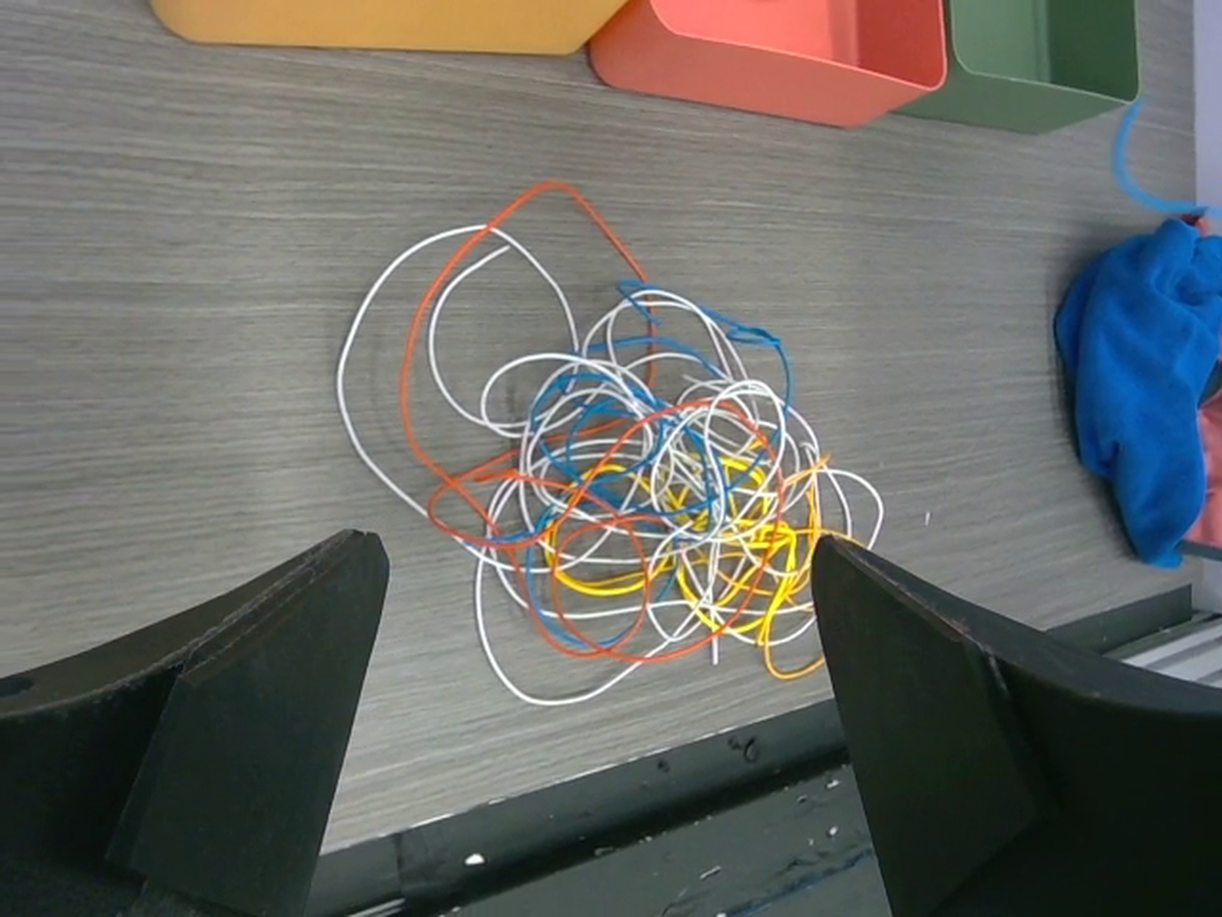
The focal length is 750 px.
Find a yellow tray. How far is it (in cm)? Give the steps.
Location: (516, 27)
Edge pixels: (168, 27), (600, 27)
Apparent span = 600 - 168 = 432 px
Real span ≈ 16.7 cm
Distance from the camera = focal length × real span / apparent span = 750 × 16.7 / 432 = 29.0 cm
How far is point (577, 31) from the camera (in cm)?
32.2
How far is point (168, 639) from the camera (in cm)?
8.9
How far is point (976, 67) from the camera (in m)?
0.488
